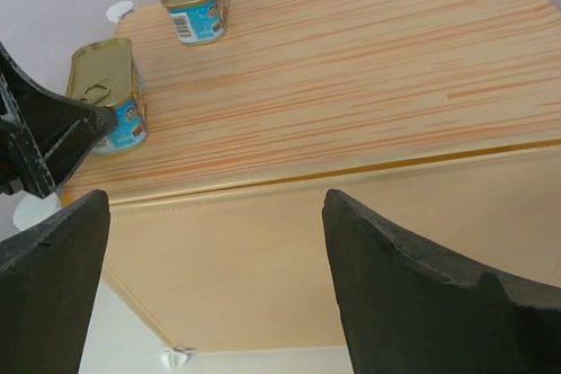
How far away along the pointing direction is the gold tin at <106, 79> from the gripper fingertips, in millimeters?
187 millimeters
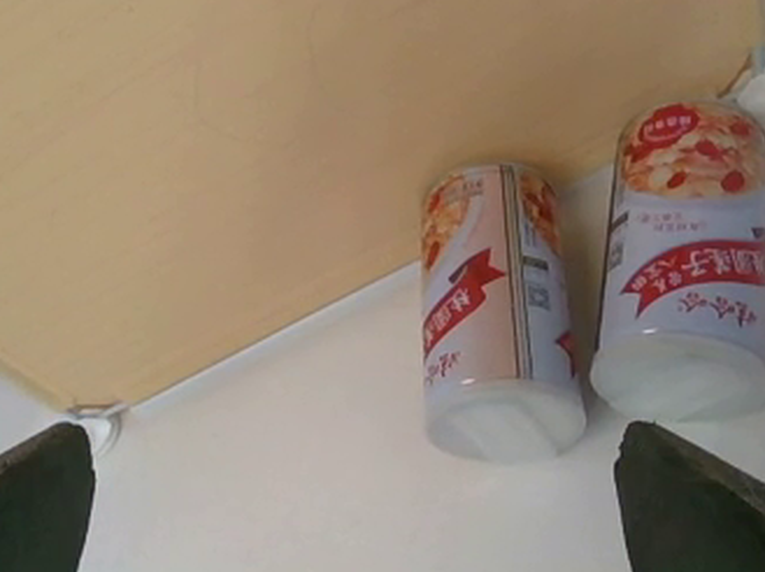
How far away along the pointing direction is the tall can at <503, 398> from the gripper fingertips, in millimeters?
123 millimeters
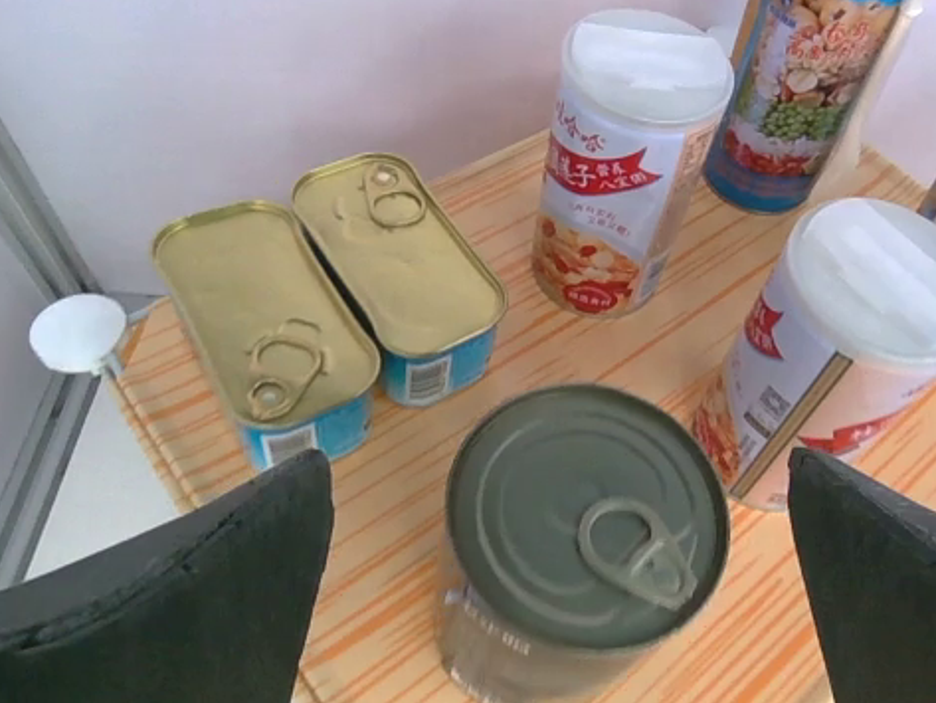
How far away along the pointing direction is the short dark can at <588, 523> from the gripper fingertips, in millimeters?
15 millimeters
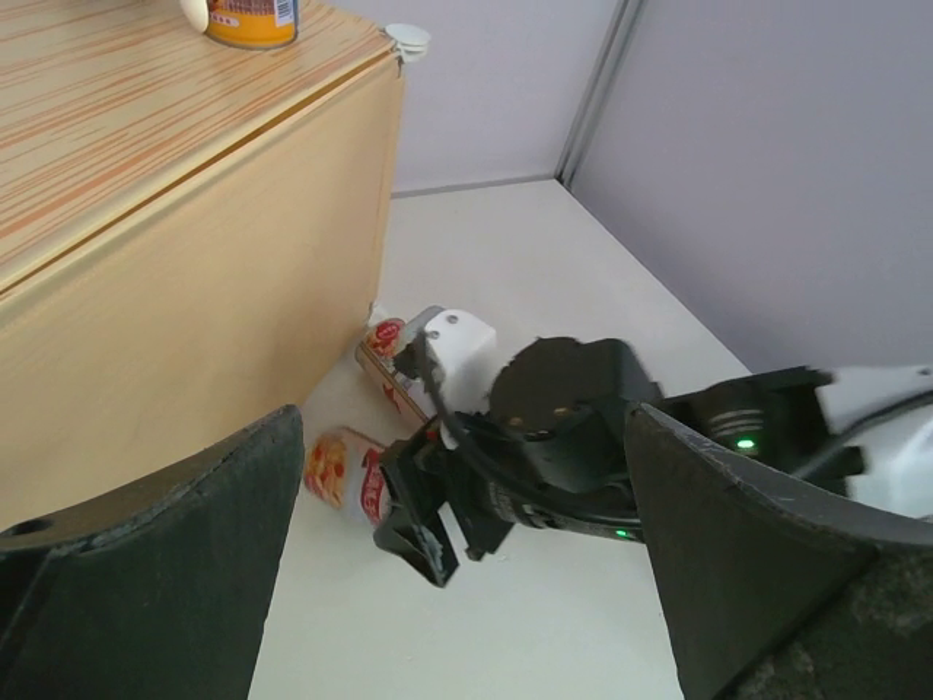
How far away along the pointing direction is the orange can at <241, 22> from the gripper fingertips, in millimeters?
317 millimeters
